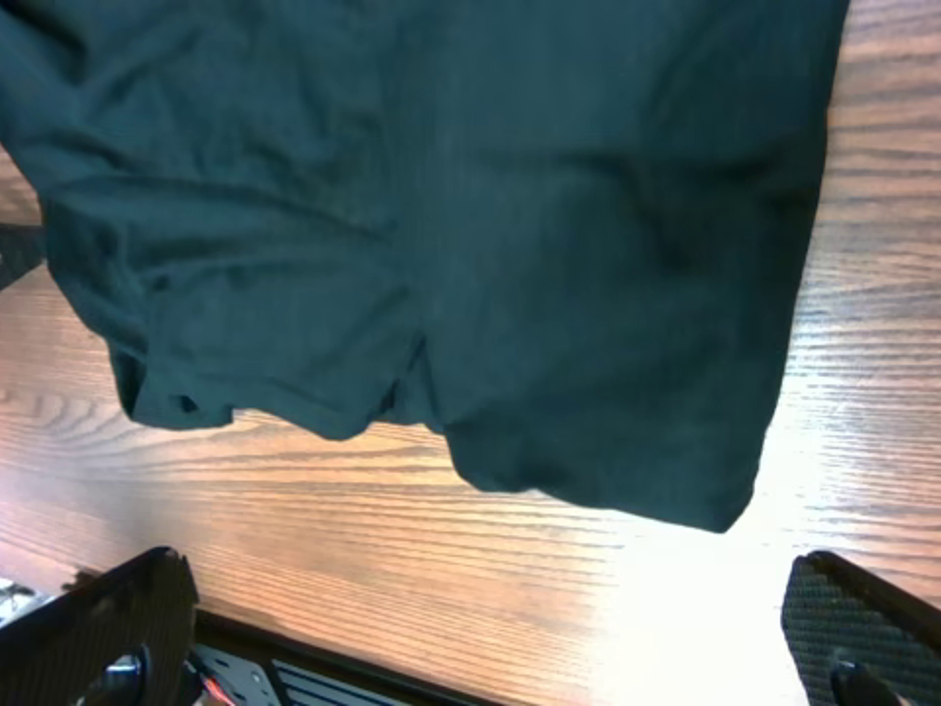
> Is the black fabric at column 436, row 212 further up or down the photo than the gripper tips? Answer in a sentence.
The black fabric at column 436, row 212 is further up in the photo.
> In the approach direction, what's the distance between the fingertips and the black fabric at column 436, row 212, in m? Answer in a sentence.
The gripper's remaining advance to be level with the black fabric at column 436, row 212 is 0.157 m.
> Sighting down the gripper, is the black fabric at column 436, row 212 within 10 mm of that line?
No.
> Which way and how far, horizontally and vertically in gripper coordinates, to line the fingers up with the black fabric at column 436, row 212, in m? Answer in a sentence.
To center the black fabric at column 436, row 212 on the tool axis, the gripper moves 0.020 m to the left and 0.021 m up.
